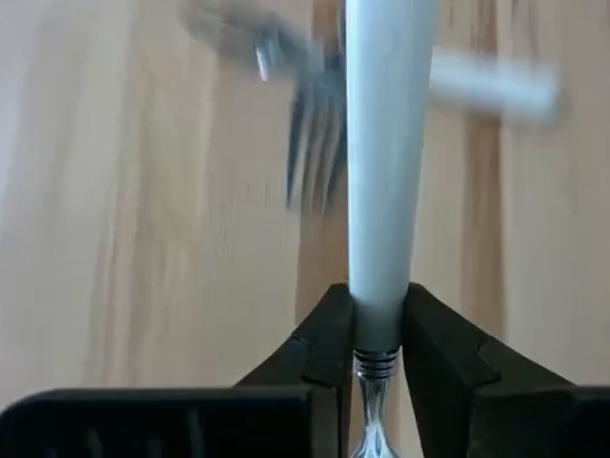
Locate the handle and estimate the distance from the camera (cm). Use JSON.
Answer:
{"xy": [378, 323], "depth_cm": 9.4}

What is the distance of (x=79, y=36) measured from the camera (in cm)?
20.7

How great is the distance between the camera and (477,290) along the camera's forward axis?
167 millimetres

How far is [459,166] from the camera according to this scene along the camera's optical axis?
0.585ft

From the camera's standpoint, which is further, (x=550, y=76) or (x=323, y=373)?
(x=550, y=76)

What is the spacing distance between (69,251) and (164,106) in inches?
3.01

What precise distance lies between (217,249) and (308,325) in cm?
10.9

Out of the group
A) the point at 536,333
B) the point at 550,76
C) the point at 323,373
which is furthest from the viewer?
the point at 550,76

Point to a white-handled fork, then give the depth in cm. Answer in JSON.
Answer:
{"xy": [384, 167], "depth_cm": 8.0}

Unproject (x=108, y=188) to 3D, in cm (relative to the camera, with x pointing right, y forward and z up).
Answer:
(-8.6, 19.0, 1.8)

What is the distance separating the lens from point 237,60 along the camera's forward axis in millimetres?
197

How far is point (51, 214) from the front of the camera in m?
0.19

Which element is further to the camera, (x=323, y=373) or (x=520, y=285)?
(x=520, y=285)

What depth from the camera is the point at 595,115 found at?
177 mm

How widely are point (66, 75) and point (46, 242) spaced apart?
0.260ft

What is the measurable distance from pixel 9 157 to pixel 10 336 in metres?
0.08

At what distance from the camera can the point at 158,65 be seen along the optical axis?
20.0 cm

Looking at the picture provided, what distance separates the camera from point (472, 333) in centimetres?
7.3

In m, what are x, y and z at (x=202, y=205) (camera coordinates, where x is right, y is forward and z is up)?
(-0.044, 0.185, 0.010)
